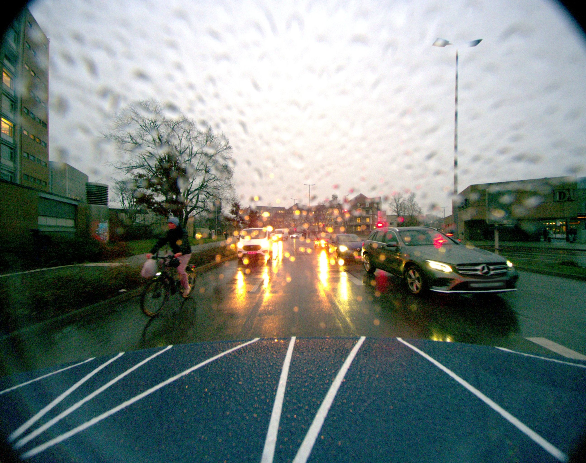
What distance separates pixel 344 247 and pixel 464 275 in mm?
6729

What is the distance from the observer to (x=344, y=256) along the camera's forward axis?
34.6 feet

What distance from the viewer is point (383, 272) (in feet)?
20.6

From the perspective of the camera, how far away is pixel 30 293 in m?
3.97

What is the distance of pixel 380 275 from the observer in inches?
301

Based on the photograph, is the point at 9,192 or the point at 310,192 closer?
the point at 9,192

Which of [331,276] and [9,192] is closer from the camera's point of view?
[331,276]

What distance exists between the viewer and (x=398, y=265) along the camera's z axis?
5.31 m

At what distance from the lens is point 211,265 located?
34.9 feet

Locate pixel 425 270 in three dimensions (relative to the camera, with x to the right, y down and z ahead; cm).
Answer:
(279, 79, 436)

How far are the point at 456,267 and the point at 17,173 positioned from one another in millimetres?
54138

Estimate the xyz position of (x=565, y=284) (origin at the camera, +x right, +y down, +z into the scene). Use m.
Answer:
(7.71, 1.43, 5.84)

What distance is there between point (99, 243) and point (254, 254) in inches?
338

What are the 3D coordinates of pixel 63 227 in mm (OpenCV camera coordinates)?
(-22534, -582, 20088)

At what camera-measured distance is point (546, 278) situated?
6432 mm

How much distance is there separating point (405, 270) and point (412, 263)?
403 millimetres

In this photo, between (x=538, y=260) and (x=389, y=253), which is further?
(x=538, y=260)

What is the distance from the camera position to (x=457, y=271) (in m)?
3.94

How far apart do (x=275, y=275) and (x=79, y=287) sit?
217 inches

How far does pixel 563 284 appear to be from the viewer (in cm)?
573

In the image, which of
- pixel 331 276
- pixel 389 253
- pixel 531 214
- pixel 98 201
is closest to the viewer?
pixel 389 253

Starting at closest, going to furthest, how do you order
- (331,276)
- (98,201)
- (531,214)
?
1. (331,276)
2. (98,201)
3. (531,214)

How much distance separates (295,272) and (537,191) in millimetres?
33591
